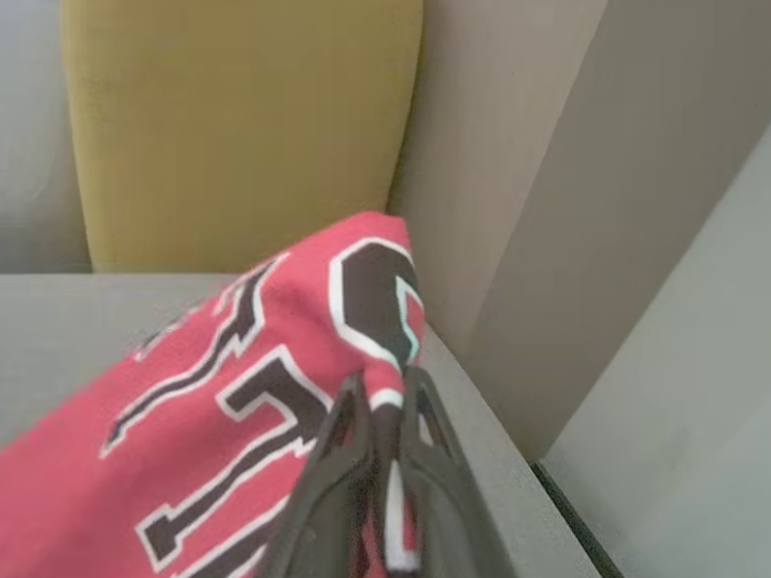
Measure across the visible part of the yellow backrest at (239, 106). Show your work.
Actual size ≈ 29.9 cm
Endpoints: (71, 106), (408, 106)
Size in pixels = 408 - 71 = 337 px
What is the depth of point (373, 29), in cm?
42.9
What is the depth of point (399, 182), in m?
0.543
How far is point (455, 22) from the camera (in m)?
0.434
